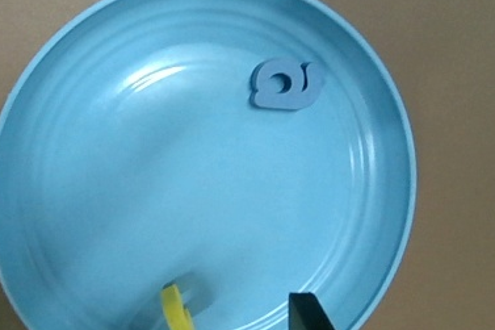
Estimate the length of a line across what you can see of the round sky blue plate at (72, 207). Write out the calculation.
True size ≈ 19.6 cm
Edge pixels: (21, 317), (378, 57)
Apparent size = sqrt((378 - 21)^2 + (317 - 57)^2) = 442 px
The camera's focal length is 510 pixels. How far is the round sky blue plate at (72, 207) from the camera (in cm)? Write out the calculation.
Distance from the camera = focal length * true size / apparent size = 510 * 19.6 / 442 = 22.6 cm
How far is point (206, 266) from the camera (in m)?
0.252
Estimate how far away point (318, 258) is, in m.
0.259
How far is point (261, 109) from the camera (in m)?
0.249
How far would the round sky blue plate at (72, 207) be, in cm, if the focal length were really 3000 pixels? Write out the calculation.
Distance from the camera = focal length * true size / apparent size = 3000 * 19.6 / 442 = 133.0 cm
